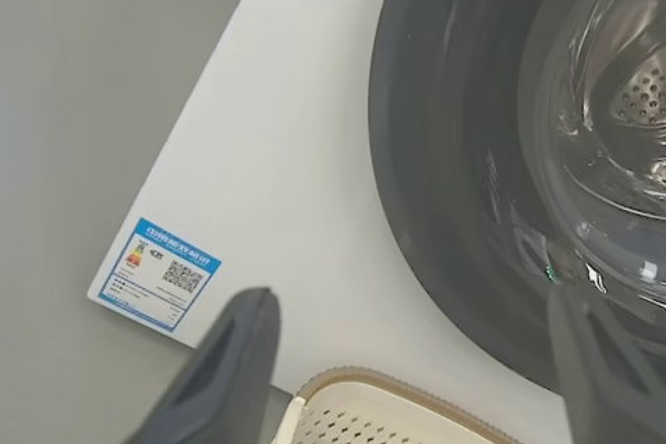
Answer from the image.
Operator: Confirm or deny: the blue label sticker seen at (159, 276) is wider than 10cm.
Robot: no
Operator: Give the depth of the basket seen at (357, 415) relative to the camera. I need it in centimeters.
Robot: Looking through the camera, the basket seen at (357, 415) is about 53.2cm away.
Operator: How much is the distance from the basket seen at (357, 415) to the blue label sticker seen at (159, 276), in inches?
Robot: Straight-line distance, the basket seen at (357, 415) to the blue label sticker seen at (159, 276): 7.2in.
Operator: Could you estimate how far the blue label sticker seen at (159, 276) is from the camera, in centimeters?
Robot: The blue label sticker seen at (159, 276) appears at a camera distance of 51.0cm.
